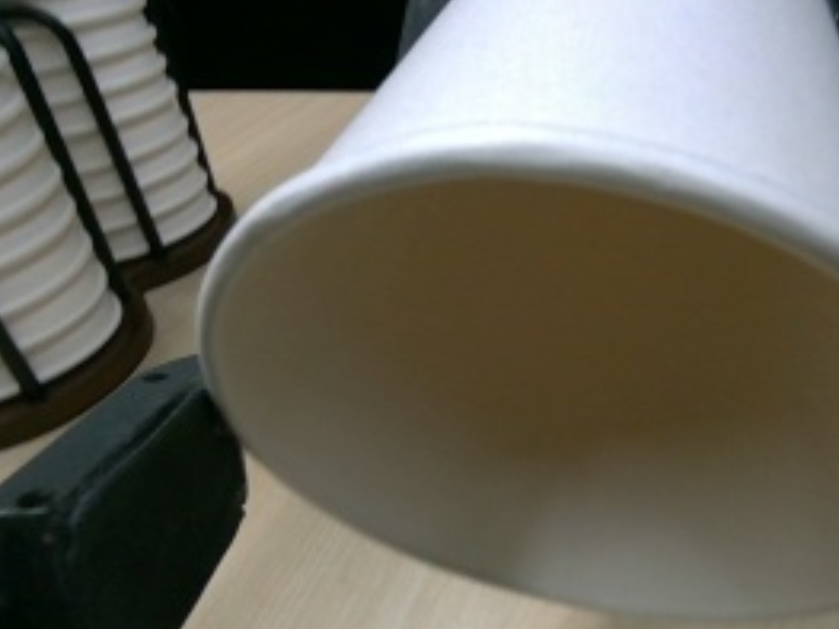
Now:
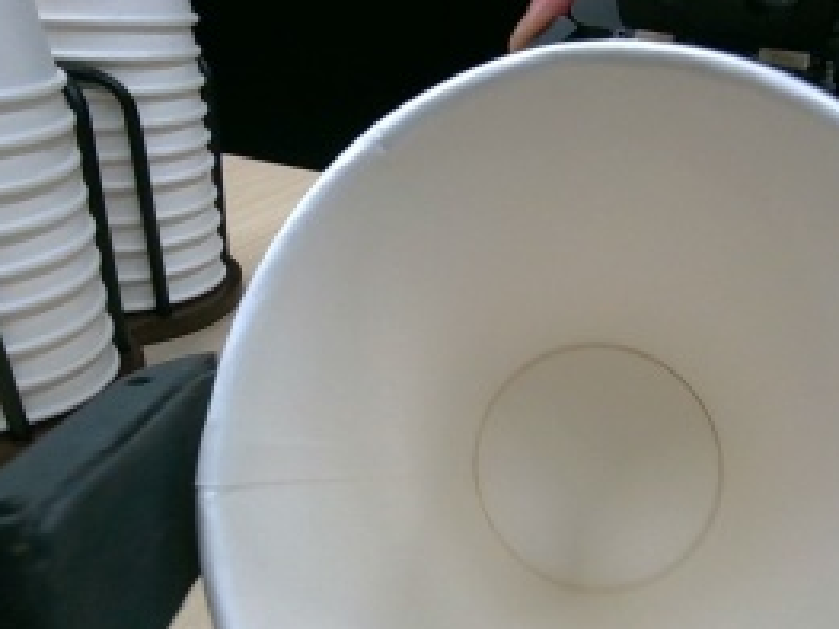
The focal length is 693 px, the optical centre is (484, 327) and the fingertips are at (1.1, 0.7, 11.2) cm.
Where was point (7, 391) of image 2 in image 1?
[11, 354]
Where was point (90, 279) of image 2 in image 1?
[68, 227]
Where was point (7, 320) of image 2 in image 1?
out of view
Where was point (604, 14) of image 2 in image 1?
out of view
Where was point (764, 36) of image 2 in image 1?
out of view
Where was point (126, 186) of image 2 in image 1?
[86, 129]
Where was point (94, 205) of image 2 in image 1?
[55, 152]
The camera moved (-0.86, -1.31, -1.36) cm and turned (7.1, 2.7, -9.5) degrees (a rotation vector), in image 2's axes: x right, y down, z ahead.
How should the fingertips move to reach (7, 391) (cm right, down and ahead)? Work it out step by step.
In image 1: (11, 354)
Lens distortion: small
Corrected for the turn = (11, 354) rotated by (-7.1, -2.7, 9.5) degrees = (-46, 358)
Shift in x = -46 - 7 = -53 px
Pixels from centre = -46 - 484 = -530 px
Depth = (focal length * move right - pixels from centre * move ahead) / shift = (693 * (-0.86) - (-530) * (-1.36)) / (-53) = (-595.98 - 720.8) / (-53) = -1316.78 / (-53) = 24.8 cm
Right of the camera ≈ -17.2 cm
Down from the camera ≈ 2.3 cm
Offset = (right, down, depth) - fingertips = (-17.2, 2.3, 24.8) - (1.1, 0.7, 11.2) = (-18.3, 1.6, 13.6) cm
Between the fingers? no
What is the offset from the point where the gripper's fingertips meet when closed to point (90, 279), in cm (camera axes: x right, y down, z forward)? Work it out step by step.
In image 1: (68, 227)
Lens distortion: small
Corrected for the turn = (68, 227) rotated by (-7.1, -2.7, 9.5) degrees = (45, 241)
Shift in x = 45 - 90 = -45 px
Pixels from centre = 45 - 484 = -439 px
Depth = (focal length * move right - pixels from centre * move ahead) / shift = (693 * (-0.86) - (-439) * (-1.36)) / (-45) = (-595.98 - 597.04) / (-45) = -1193.02 / (-45) = 26.5 cm
Right of the camera = (x - centre x) * depth / focal length = (90 - 484) * 26.5 / 693 = -15.1 cm
Down from the camera = (y - centre y) * depth / focal length = (279 - 327) * 26.5 / 693 = -1.8 cm
Offset = (right, down, depth) - fingertips = (-15.1, -1.8, 26.5) - (1.1, 0.7, 11.2) = (-16.2, -2.5, 15.3) cm
Between the fingers? no
